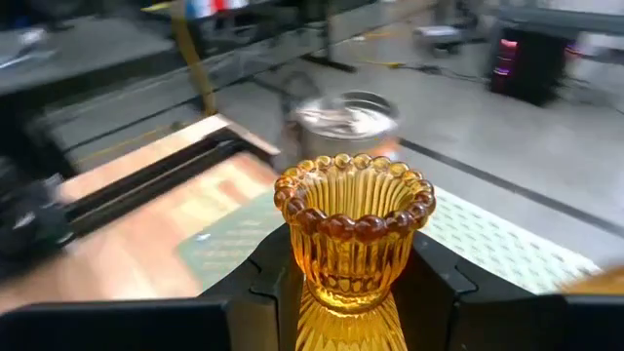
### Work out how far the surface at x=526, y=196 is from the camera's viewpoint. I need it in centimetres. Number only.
160.6

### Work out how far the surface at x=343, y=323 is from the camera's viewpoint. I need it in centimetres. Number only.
8.3

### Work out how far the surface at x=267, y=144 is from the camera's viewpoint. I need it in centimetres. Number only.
62.9

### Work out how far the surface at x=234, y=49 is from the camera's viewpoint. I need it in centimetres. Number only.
320.6

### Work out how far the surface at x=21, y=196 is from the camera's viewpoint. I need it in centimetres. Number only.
43.0

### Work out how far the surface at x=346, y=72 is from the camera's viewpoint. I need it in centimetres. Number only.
302.3

